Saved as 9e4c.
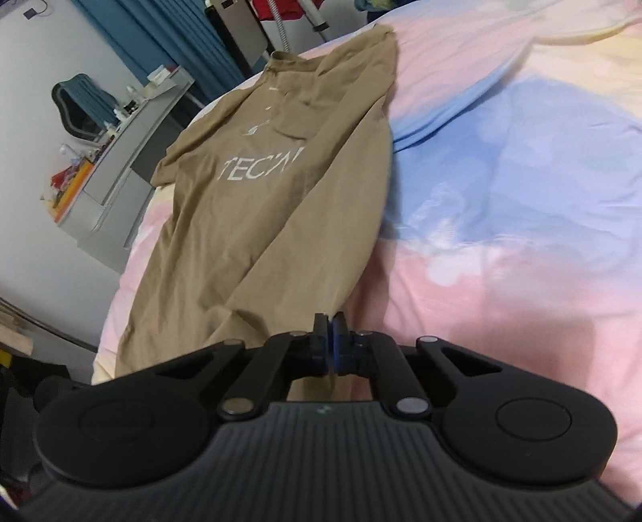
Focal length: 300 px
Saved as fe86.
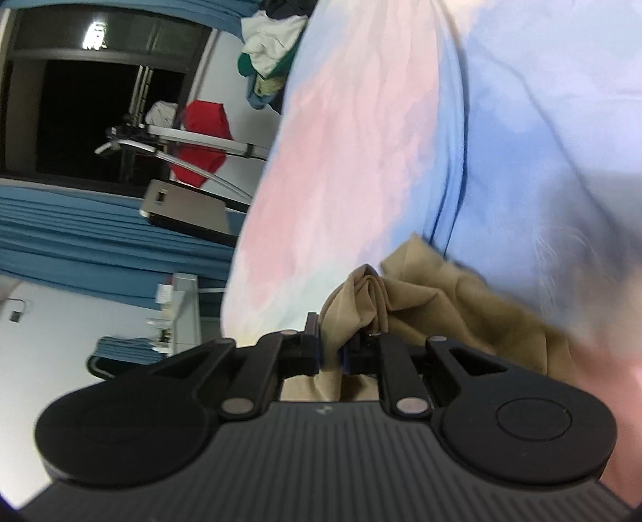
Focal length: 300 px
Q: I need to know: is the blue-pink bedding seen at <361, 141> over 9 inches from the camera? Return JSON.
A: {"answer": true}
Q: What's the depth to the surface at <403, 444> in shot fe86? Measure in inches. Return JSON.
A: {"answer_in": 1.8}
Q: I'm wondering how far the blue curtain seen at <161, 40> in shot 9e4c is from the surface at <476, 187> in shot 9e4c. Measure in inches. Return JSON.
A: {"answer_in": 82.1}
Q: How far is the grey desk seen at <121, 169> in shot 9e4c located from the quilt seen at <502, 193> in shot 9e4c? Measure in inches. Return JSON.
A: {"answer_in": 58.7}
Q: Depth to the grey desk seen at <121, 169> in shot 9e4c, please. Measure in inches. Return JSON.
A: {"answer_in": 44.9}
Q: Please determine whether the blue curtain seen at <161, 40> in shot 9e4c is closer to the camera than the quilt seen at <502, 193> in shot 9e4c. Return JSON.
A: {"answer": false}
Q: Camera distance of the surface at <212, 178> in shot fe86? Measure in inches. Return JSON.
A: {"answer_in": 42.6}
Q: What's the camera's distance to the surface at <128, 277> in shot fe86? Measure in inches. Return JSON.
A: {"answer_in": 67.3}
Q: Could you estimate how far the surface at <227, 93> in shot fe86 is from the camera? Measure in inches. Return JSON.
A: {"answer_in": 54.1}
